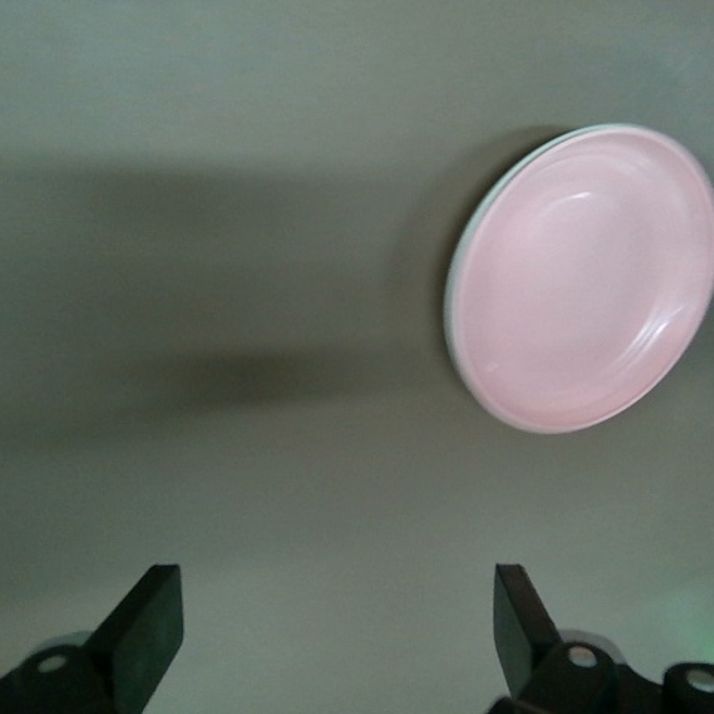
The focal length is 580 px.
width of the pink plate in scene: 20.4 cm.
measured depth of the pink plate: 38.9 cm.
